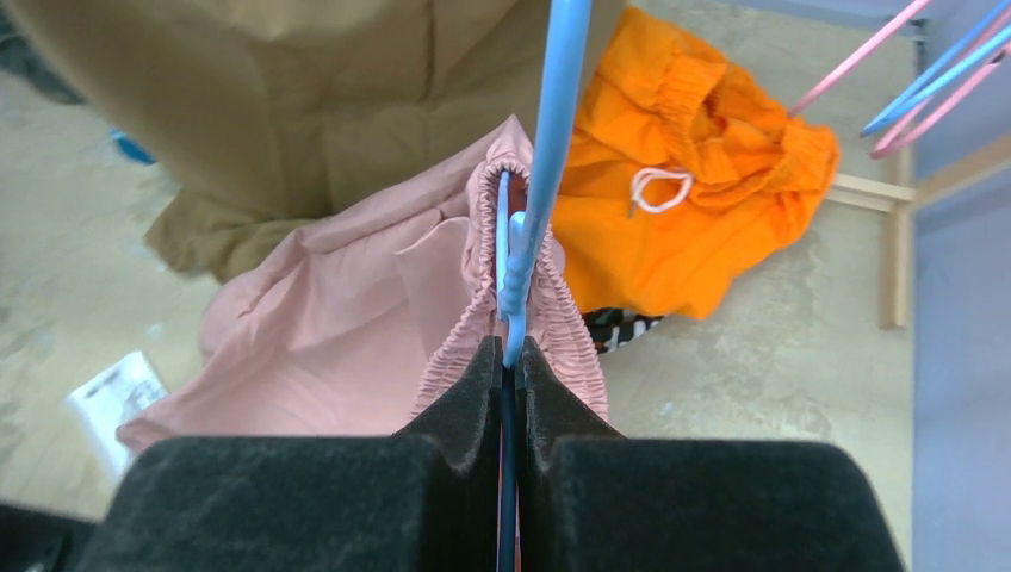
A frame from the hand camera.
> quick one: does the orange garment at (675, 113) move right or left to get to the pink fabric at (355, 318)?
Left
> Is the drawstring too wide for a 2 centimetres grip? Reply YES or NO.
YES
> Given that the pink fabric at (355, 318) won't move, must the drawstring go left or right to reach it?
Left
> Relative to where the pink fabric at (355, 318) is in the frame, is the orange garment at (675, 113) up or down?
Up
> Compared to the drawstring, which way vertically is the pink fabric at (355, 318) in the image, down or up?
Down
